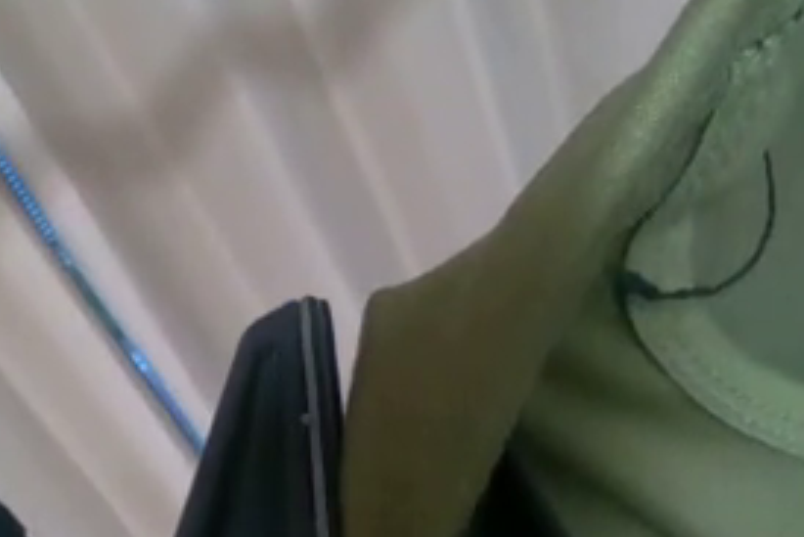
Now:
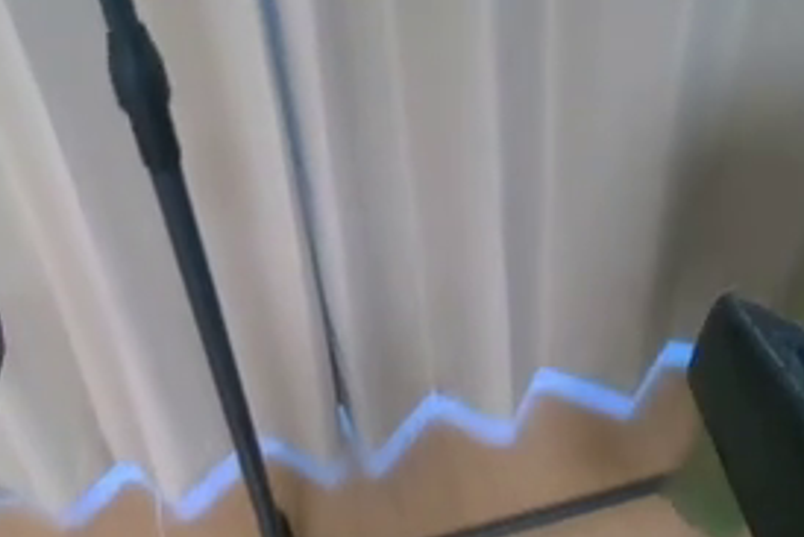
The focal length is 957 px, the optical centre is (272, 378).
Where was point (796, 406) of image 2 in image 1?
on the gripper
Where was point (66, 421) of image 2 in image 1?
out of view
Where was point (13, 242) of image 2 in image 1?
out of view
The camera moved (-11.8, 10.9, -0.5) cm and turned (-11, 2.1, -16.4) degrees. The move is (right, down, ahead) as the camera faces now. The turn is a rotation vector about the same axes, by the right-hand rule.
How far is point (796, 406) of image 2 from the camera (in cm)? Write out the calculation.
Same point in image 1: it moves with the camera, so can't triangulate
Depth ≈ 13.1 cm
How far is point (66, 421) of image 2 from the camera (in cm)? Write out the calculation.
Same point in image 1: out of view, so can't triangulate
Depth ≈ 127.1 cm
